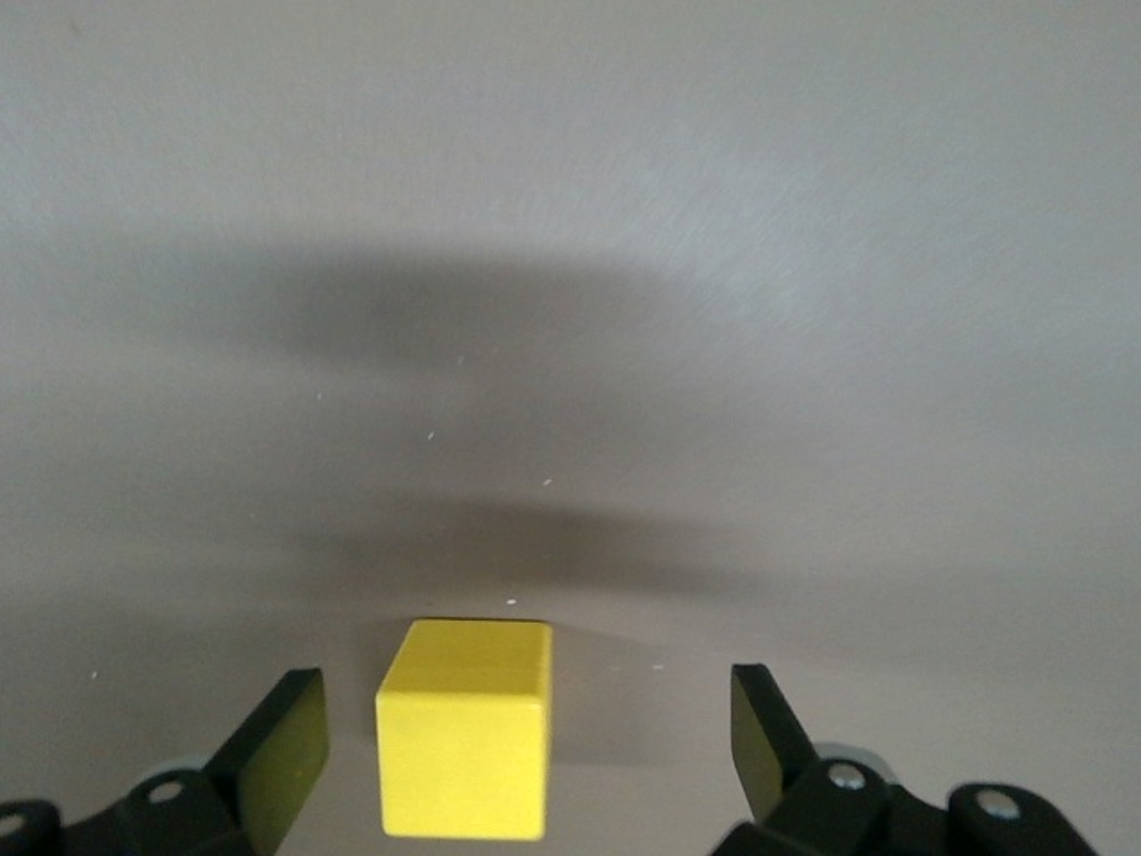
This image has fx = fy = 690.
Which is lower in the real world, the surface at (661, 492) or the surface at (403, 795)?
the surface at (661, 492)

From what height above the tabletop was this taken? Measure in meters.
0.231 meters

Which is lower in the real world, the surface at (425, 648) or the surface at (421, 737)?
the surface at (425, 648)

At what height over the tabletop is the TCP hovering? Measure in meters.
0.085 meters

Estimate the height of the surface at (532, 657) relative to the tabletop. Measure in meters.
0.024 meters

